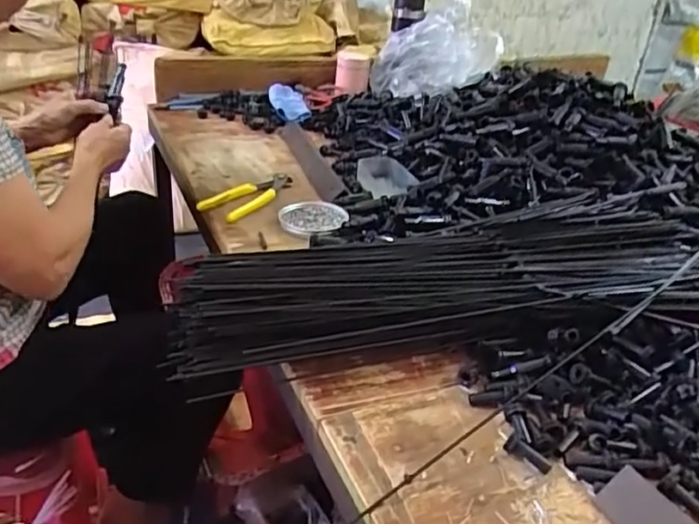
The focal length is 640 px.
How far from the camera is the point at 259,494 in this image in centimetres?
107.1

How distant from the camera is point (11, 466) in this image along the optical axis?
795 mm

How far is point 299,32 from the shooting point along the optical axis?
87.07 inches

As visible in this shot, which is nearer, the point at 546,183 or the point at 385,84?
the point at 546,183

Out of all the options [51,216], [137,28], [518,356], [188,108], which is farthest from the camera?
[137,28]

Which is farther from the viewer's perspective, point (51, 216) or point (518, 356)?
point (51, 216)

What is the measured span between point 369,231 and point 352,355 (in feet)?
0.770

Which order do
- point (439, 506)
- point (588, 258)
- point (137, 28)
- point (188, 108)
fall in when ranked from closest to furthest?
point (439, 506) < point (588, 258) < point (188, 108) < point (137, 28)

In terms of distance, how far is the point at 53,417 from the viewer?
2.648 ft

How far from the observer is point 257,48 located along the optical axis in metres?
2.285

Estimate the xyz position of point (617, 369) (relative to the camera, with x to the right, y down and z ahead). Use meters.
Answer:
(0.243, 0.098, 0.585)

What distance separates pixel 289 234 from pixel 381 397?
0.311m

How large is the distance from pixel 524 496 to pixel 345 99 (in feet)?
2.785

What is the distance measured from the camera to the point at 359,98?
114.2 cm

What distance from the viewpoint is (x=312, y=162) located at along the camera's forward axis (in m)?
1.018

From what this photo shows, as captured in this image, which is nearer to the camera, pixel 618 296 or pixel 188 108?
pixel 618 296

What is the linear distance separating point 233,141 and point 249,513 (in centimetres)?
62.4

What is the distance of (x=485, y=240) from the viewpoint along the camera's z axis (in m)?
0.670

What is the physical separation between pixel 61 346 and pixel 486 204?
0.581 meters

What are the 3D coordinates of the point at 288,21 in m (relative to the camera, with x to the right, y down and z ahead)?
(-0.211, -0.829, 2.177)

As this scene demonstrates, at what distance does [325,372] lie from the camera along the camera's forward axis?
1.891 feet

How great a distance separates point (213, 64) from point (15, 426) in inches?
30.12

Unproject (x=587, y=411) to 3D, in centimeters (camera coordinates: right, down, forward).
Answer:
(20.5, 12.9, 55.5)
